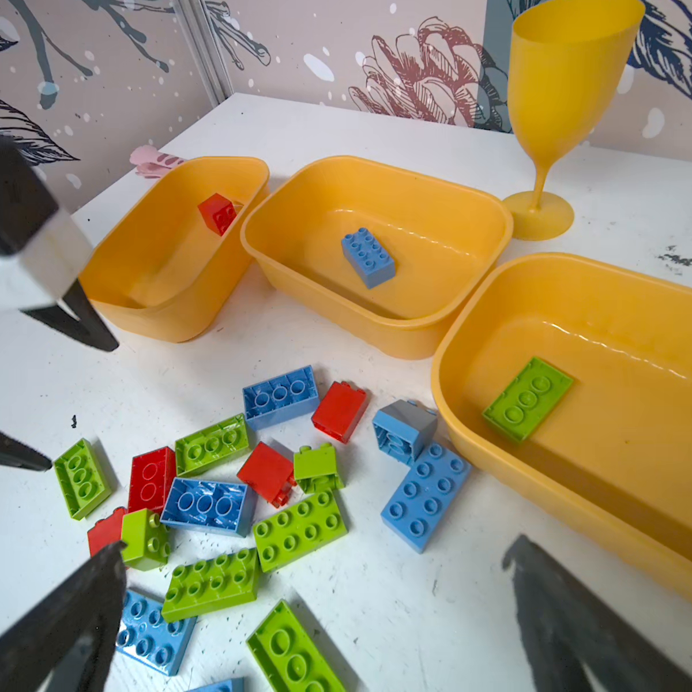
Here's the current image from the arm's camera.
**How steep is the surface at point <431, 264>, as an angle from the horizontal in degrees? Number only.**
1

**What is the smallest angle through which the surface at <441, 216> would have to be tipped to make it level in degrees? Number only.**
81

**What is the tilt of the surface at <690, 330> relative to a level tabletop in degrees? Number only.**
84

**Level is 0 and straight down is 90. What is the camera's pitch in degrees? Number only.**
53

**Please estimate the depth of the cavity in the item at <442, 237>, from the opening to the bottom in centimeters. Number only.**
6.2

